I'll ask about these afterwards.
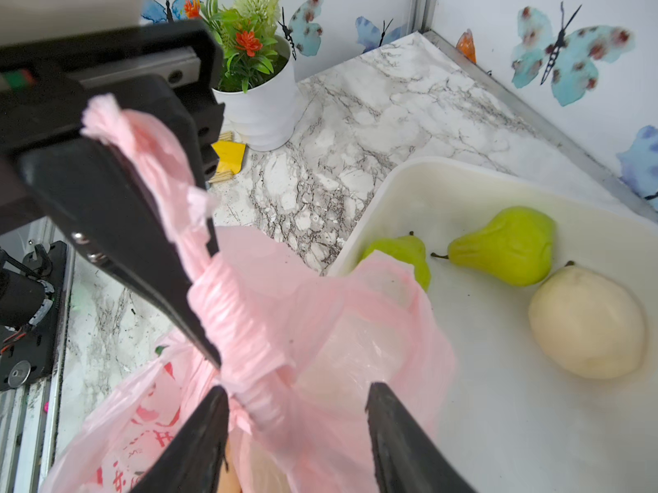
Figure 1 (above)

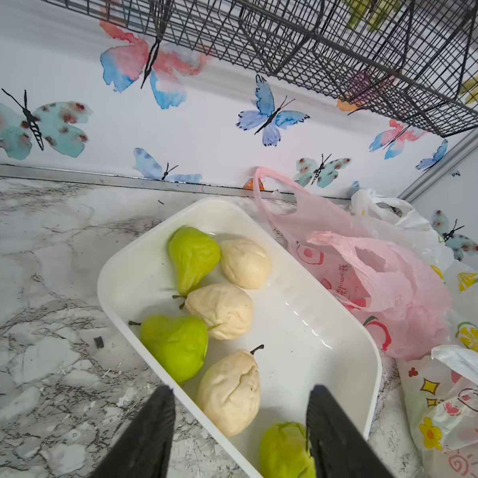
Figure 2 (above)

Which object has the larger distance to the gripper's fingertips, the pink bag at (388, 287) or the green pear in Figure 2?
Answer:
the pink bag
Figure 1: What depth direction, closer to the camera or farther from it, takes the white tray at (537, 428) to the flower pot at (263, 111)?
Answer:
farther
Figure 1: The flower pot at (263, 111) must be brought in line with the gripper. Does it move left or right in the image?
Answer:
right
